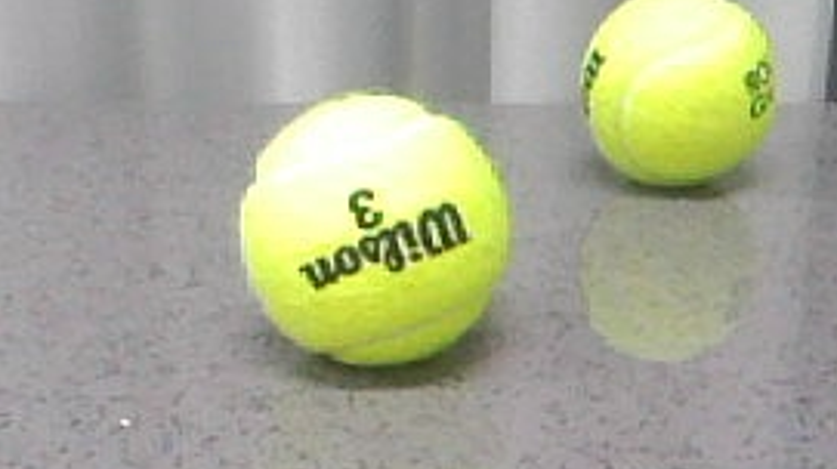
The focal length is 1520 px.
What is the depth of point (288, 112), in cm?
62.4
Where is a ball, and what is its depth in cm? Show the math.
Location: (375, 205)
Endpoints: (239, 228), (508, 228)
Span in the image = 508 - 239 = 269 px
Real span ≈ 6.5 cm
Distance from the camera = focal length × real span / span in the image = 1520 × 6.5 / 269 = 36.7 cm
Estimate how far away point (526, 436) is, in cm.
34.9
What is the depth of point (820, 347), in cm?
39.8
